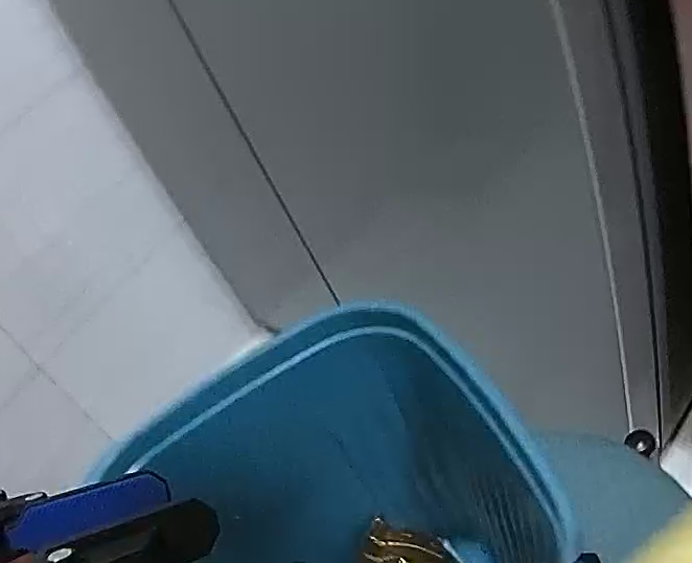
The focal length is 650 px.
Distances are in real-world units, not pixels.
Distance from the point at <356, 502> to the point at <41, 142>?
1.01 m
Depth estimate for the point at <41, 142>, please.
1.08 m
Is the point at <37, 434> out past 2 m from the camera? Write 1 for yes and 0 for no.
0
